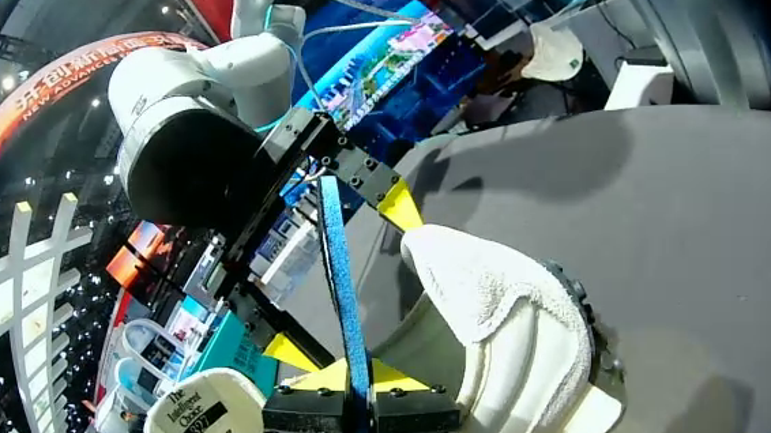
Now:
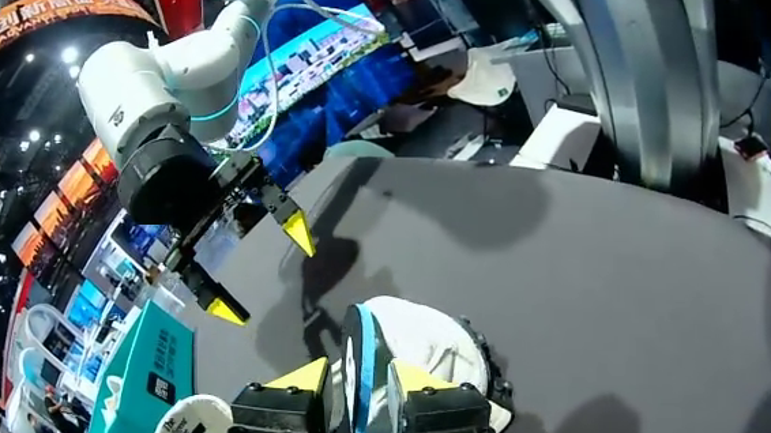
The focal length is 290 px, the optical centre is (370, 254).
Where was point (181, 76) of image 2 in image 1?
[226, 71]
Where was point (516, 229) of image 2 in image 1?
[606, 173]
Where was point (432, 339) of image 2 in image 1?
[496, 280]
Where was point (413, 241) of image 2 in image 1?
[497, 208]
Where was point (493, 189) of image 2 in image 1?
[573, 138]
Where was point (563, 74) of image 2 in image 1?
[623, 27]
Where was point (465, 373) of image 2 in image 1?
[555, 337]
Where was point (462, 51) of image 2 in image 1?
[526, 31]
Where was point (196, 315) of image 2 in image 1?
hidden
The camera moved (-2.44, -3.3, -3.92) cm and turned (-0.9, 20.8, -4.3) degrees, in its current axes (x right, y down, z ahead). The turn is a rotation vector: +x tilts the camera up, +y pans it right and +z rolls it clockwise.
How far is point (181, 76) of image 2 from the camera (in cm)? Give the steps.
In image 1: (226, 71)
Lens distortion: too large to triangulate
Estimated depth ≈ 23.6 cm
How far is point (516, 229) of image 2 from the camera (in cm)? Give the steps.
In image 1: (606, 173)
Lens distortion: too large to triangulate
Estimated depth ≈ 27.3 cm
